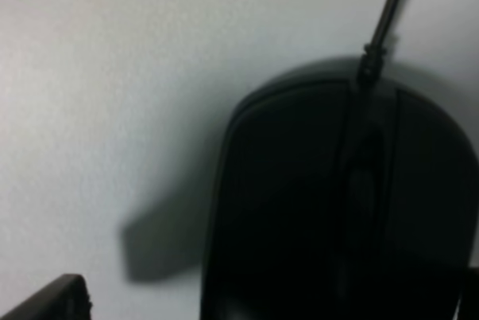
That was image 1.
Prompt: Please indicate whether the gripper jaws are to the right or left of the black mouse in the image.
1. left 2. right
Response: 1

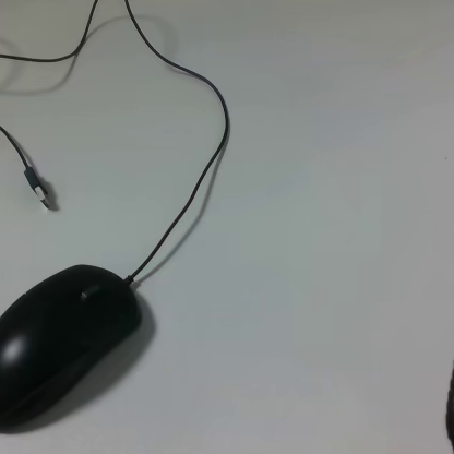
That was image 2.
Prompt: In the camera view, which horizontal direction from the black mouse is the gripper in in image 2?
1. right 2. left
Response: 1

